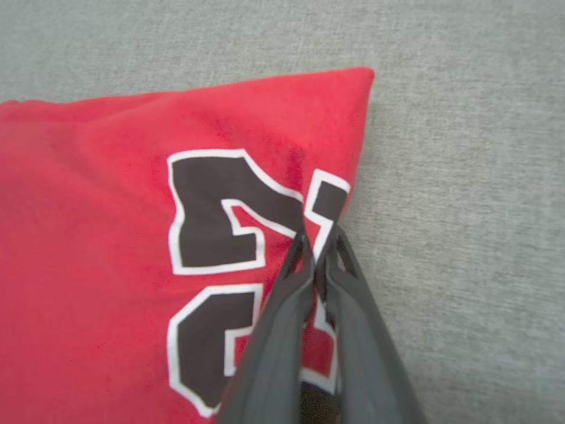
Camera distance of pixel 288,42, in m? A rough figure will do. About 0.14 m
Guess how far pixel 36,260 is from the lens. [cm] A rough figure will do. About 13 cm
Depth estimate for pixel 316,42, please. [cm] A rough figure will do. About 13 cm
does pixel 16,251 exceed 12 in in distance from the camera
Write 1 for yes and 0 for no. 0
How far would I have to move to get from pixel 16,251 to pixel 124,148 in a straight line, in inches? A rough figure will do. About 3 in
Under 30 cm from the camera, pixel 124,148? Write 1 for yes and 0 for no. 1
